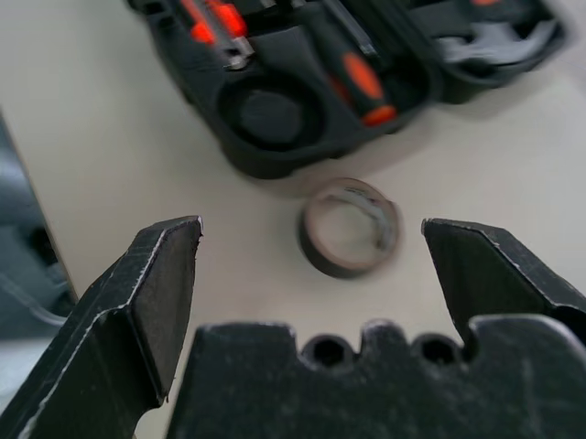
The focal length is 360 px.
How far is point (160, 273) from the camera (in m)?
0.070
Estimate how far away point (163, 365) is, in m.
0.068
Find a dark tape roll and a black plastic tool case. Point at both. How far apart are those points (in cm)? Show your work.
Dark tape roll: pixel (351, 191), depth ≈ 19.6 cm
Black plastic tool case: pixel (328, 130), depth ≈ 19.5 cm
Gap across the image ≈ 3.5 cm
Depth gap = 19.6 - 19.5 = 0.1 cm
Distance = √(gap across the image² + depth gap²) = √(3.5² + 0.1²) = 3.5 cm
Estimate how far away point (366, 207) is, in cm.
19.5
